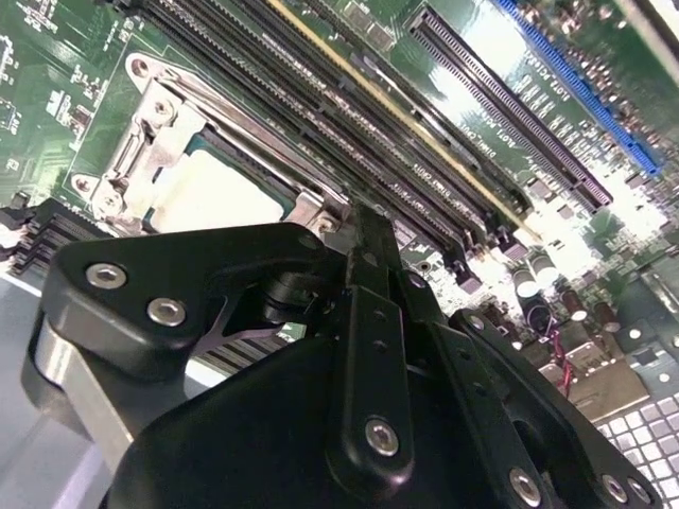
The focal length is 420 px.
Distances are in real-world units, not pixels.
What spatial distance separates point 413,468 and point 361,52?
116 millimetres

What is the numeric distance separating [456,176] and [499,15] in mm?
51

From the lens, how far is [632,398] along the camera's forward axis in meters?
0.161

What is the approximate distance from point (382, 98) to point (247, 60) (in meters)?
0.045

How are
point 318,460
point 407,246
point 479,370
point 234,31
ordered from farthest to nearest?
point 407,246
point 234,31
point 479,370
point 318,460

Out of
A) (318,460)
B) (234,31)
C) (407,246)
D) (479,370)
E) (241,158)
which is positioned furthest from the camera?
(407,246)

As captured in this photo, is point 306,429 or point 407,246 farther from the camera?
point 407,246

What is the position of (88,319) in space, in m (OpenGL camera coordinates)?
(-0.039, -0.011, -0.066)

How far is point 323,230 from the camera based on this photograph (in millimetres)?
164

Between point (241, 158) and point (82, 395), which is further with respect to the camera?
point (241, 158)

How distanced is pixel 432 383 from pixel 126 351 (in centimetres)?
6.0

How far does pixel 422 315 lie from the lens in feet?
0.361

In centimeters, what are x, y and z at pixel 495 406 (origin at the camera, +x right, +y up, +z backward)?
(3.1, -3.0, -8.1)

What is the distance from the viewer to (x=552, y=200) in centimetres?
15.1

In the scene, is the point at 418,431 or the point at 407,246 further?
the point at 407,246

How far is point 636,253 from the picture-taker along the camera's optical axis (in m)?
0.164

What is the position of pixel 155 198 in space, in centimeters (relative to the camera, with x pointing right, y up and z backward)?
(-6.9, 2.0, -15.9)

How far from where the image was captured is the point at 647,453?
14.8cm

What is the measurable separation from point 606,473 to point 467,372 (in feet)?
0.102

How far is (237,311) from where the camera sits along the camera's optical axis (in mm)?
106

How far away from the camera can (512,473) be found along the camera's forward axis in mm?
66

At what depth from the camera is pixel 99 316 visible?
0.214ft

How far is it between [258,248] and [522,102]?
9.6 cm
